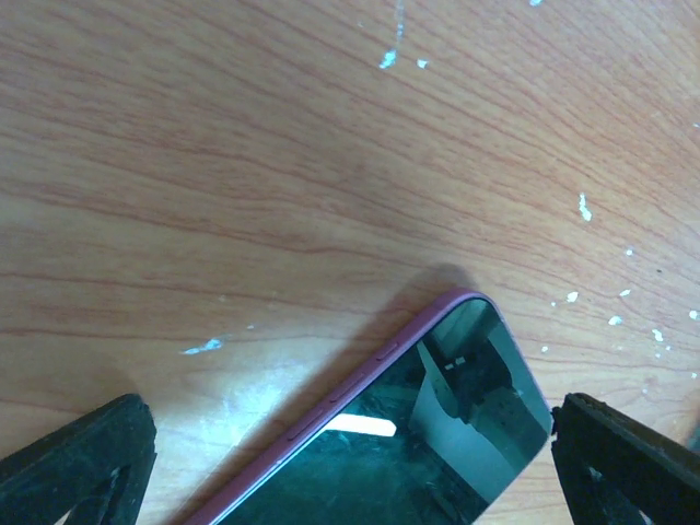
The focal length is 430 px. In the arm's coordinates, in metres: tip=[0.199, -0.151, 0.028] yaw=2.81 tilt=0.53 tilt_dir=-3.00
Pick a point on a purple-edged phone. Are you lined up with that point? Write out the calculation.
Purple-edged phone: pixel (439, 421)
Spot straight below the gripper: (314, 379)
Gap right in the picture ≈ 0.036 m
Gap up in the picture ≈ -0.017 m
Picture right, in the arm's axes = (cos(yaw), sin(yaw)) = (cos(2.81), sin(2.81)) = (-0.946, 0.326)
Picture up, in the arm's axes = (-sin(yaw), cos(yaw)) = (-0.326, -0.946)
Move = gap right × picture right + gap up × picture up = 0.036 × (-0.946, 0.326) + (-0.017) × (-0.326, -0.946) = (-0.029, 0.028) m
Target = tip + move = (0.199, -0.151) + (-0.029, 0.028) = (0.170, -0.123) m
Distance to move = √((-0.029)² + 0.028²) = 0.040 m
Lined up (within 0.02 m)? 0.040 ≥ 0.02, so no
